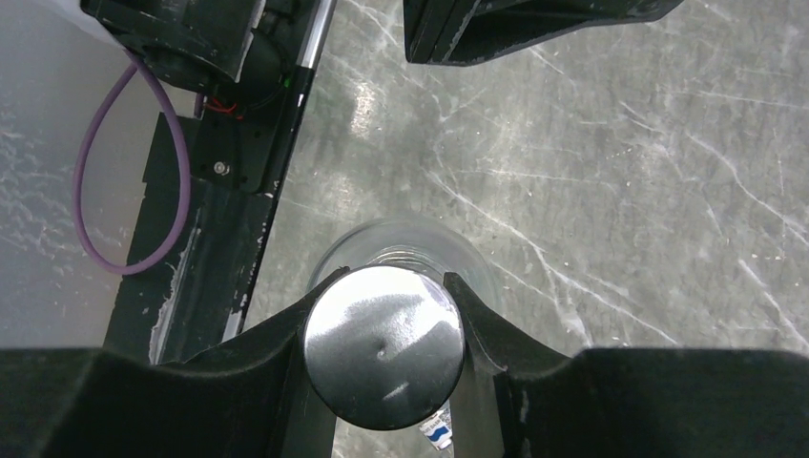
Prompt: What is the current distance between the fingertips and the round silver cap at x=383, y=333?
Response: about 60 mm

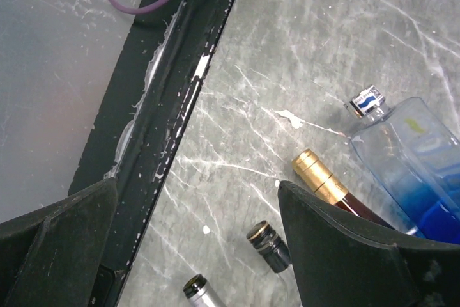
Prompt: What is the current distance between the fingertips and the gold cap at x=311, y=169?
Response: about 194 mm

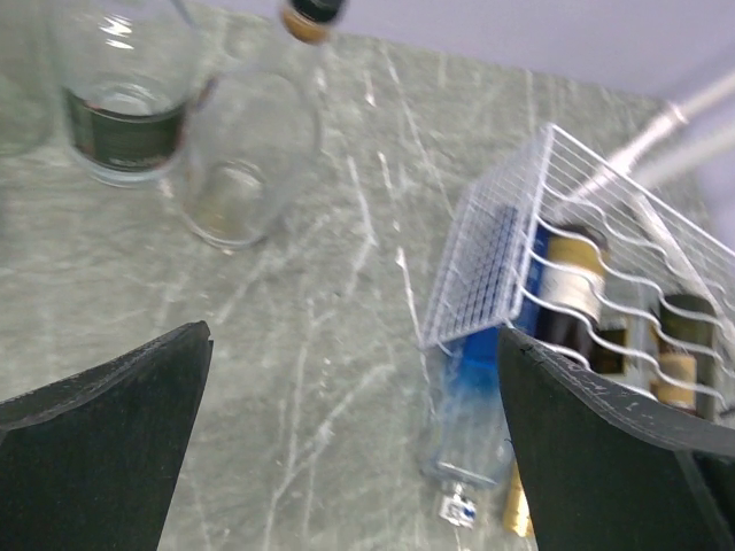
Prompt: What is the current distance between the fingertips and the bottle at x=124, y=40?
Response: about 263 mm

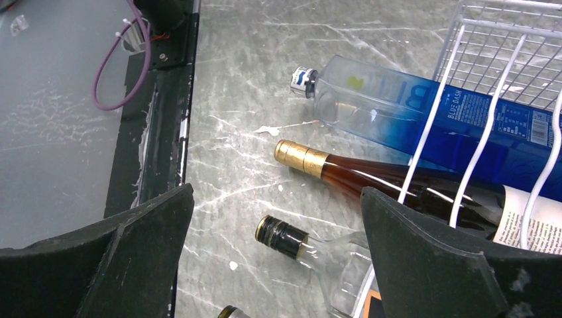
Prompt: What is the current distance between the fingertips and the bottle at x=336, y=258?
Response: about 126 mm

